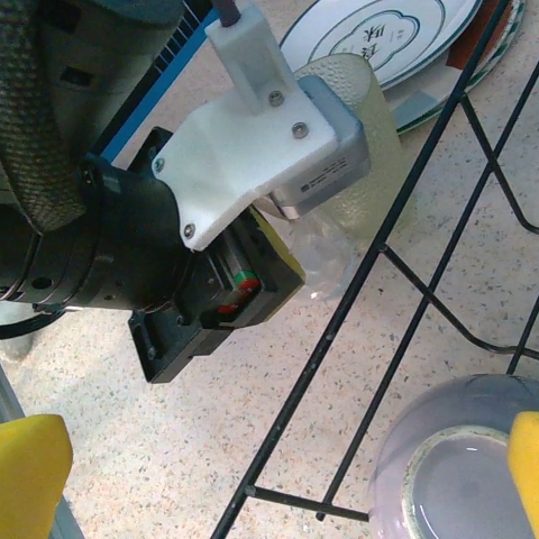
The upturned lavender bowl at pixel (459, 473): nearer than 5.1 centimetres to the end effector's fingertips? no
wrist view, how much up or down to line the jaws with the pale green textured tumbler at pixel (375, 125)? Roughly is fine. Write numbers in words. up by four centimetres
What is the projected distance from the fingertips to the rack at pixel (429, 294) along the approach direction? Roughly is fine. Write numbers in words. twelve centimetres
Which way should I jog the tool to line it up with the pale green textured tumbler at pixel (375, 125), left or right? right
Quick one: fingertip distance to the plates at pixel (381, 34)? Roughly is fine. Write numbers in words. forty-two centimetres
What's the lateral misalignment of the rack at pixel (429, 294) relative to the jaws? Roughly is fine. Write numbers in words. right by seven centimetres
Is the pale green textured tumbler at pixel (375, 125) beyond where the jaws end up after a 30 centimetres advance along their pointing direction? no
